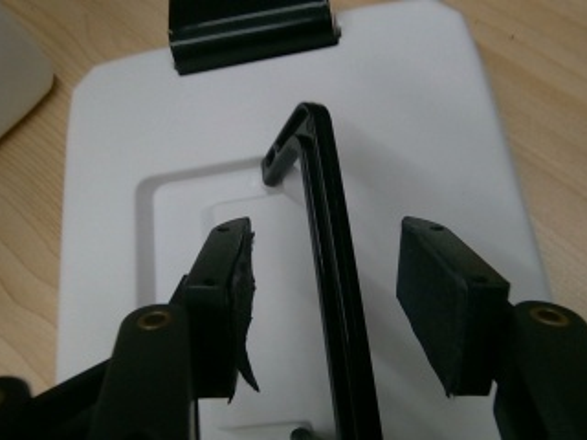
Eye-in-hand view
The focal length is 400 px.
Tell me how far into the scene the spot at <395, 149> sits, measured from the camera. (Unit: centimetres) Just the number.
14.7
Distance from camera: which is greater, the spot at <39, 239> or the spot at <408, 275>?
spot at <39, 239>
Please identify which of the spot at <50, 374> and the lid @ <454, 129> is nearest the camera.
lid @ <454, 129>
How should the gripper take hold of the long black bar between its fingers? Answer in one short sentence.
Close the fingers evenly on both sides of the bar's long straight part.
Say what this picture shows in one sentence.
Two dark gripper fingers are open on either side of a black handle on a white plastic surface, with light wood underneath.
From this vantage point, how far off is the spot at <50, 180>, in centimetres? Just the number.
19.5
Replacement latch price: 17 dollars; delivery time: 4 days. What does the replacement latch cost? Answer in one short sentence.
The replacement latch costs 17 dollars.
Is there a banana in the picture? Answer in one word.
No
